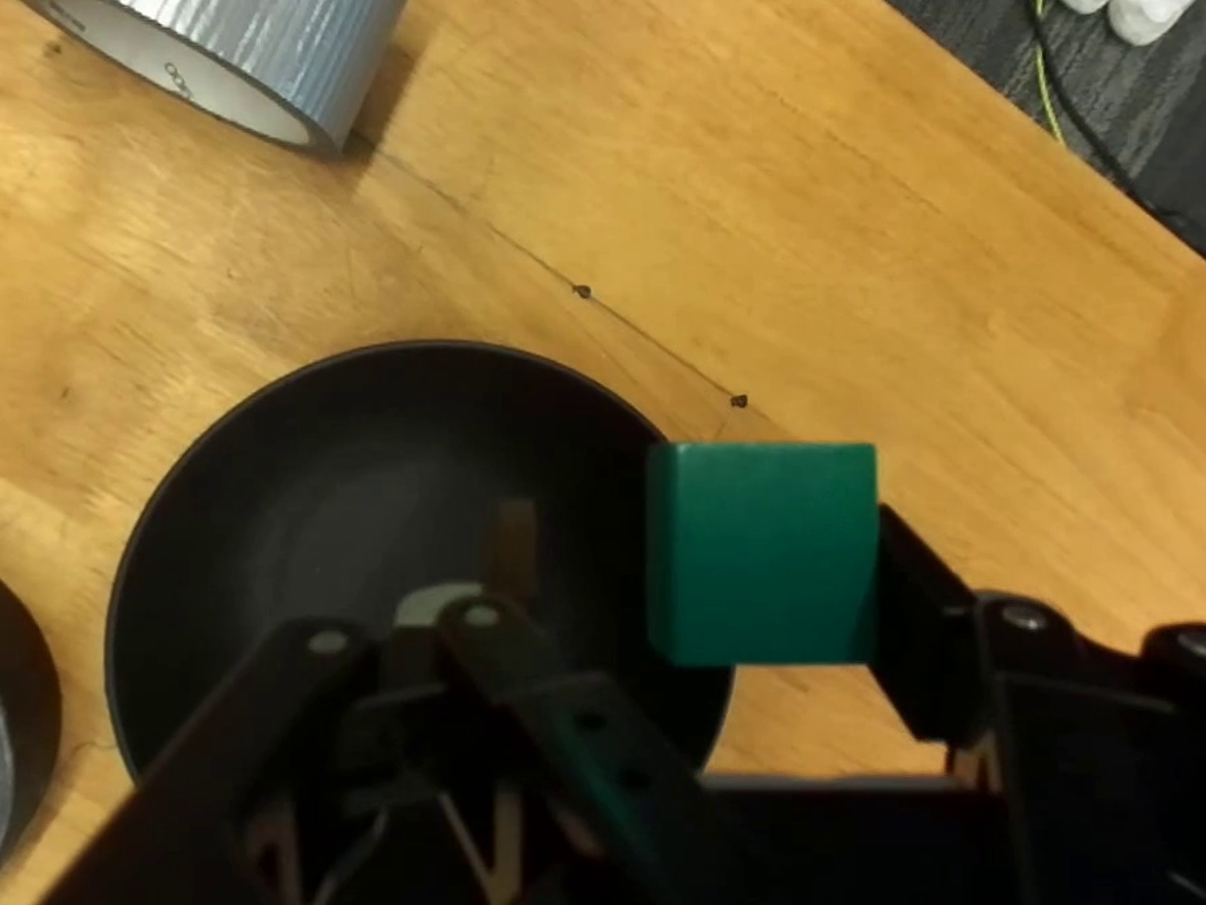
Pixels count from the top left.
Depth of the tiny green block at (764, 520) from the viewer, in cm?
15.6 cm.

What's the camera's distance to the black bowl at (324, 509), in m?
0.315 m.

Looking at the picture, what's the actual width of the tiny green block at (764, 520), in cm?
3.6 cm.

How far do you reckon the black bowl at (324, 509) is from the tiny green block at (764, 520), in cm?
18.8 cm.

